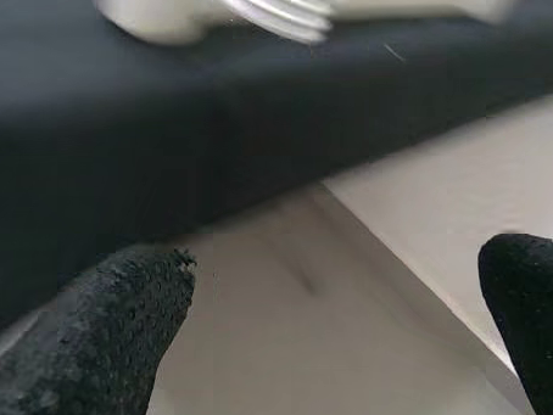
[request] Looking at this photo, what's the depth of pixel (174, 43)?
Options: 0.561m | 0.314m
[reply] 0.314m
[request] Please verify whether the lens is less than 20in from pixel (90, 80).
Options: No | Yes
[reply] Yes
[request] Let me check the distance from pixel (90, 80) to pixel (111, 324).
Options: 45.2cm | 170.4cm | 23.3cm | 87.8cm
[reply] 23.3cm
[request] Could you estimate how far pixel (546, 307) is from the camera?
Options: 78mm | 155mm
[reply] 78mm
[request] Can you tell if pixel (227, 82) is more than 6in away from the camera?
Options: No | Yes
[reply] Yes
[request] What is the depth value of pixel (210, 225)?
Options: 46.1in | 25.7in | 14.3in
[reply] 14.3in
